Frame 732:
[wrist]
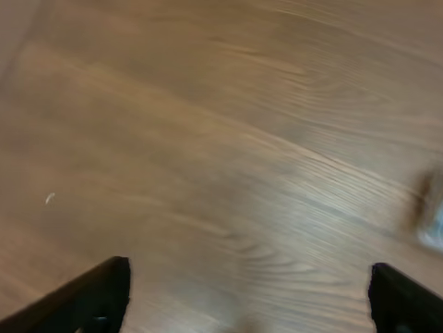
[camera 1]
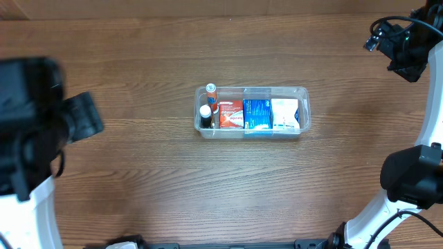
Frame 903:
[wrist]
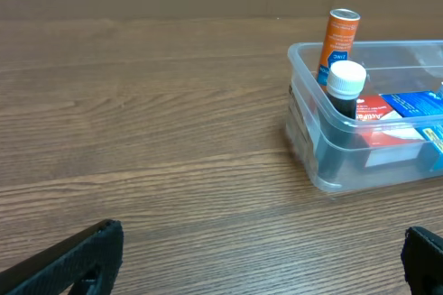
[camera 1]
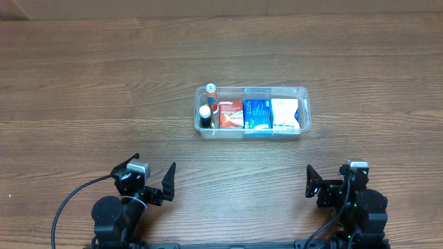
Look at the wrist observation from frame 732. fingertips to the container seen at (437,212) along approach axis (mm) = 260
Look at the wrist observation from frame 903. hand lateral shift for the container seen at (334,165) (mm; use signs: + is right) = 64
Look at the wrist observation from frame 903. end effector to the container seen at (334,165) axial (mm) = 149
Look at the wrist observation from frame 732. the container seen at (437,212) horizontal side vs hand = right
